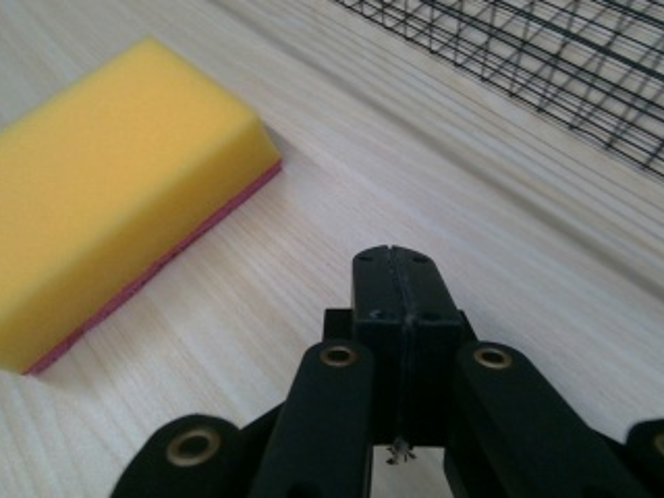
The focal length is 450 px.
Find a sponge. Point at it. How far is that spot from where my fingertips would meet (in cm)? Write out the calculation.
Where the fingertips would meet: pixel (379, 275), depth ≈ 11.2 cm
Sponge: pixel (52, 218), depth ≈ 13.5 cm
Forward = object depth - fingertip depth = 13.5 - 11.2 = 2.3 cm
Right of the fingertips ≈ -9.6 cm
Down from the fingertips ≈ -1.6 cm
Straight-line distance = sqrt(forward^2 + right^2 + down^2) = sqrt(2.3^2 + (-9.6)^2 + (-1.6)^2) = 10.0 cm
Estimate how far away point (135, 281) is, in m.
0.149
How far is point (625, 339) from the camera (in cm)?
12.6
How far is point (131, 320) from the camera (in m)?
0.148
